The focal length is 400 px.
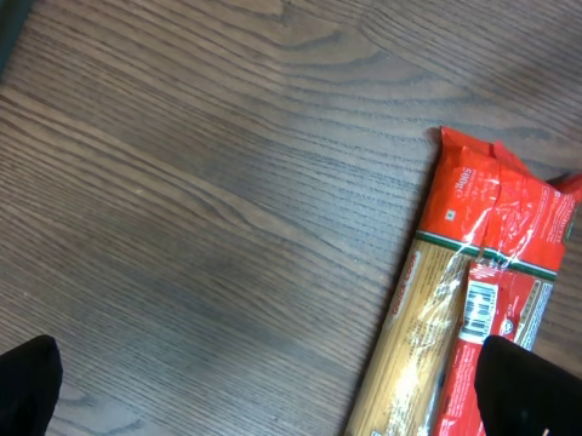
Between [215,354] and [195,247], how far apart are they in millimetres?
71

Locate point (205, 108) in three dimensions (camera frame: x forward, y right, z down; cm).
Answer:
(24.6, -5.4, -6.9)

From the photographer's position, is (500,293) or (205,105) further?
(205,105)

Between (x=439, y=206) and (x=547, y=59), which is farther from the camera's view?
(x=547, y=59)

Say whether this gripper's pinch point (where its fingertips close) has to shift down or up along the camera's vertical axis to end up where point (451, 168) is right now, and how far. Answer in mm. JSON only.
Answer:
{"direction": "up", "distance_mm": 62}

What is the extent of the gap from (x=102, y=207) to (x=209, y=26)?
134mm

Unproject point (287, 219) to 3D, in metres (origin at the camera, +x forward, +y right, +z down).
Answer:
(0.253, -0.002, 0.001)

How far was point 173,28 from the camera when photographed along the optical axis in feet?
0.80

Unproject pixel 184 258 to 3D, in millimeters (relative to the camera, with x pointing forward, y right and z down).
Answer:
(249, -69, 26)

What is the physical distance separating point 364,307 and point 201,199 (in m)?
0.13

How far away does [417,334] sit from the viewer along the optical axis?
0.23 metres

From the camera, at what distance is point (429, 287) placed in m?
0.23

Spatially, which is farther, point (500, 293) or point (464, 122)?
point (464, 122)

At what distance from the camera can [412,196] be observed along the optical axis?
257 millimetres

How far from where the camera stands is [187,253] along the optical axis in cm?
24.9

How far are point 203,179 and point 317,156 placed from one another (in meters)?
0.07

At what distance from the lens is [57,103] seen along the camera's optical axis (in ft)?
0.79

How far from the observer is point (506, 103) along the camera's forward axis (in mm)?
259

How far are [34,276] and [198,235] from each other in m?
0.11

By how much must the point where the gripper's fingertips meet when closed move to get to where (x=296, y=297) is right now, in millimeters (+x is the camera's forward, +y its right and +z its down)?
(160, 11, 17)

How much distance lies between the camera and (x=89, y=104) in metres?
0.24

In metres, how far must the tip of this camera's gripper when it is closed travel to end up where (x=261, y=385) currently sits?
0.18

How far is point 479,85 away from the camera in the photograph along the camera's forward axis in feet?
0.84

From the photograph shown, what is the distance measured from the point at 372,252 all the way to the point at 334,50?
13.1cm

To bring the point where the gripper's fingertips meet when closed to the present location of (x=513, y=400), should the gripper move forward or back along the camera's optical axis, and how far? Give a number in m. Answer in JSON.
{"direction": "back", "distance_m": 0.018}
